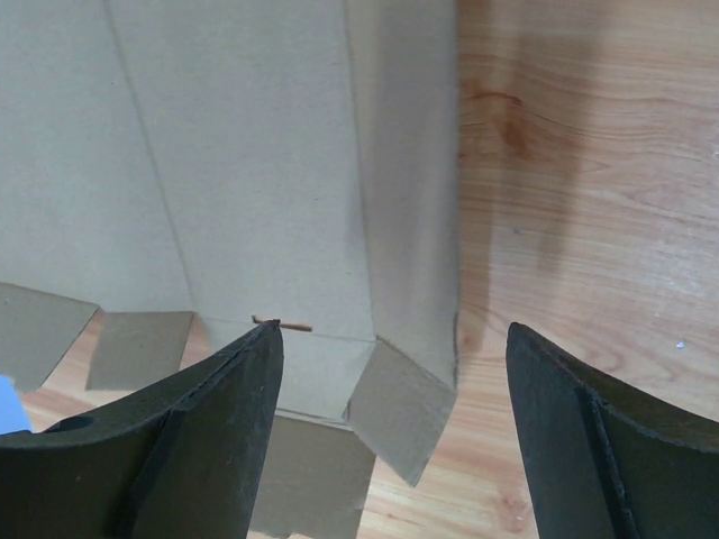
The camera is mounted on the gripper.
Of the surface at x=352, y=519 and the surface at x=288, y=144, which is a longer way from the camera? the surface at x=352, y=519
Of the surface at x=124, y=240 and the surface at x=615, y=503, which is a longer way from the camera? the surface at x=124, y=240
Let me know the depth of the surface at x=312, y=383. approx. 9.1 inches
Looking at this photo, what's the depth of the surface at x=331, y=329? approx. 8.3 inches
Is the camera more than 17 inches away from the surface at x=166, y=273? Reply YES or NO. NO
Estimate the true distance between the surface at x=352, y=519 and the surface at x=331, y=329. approx. 3.2 inches
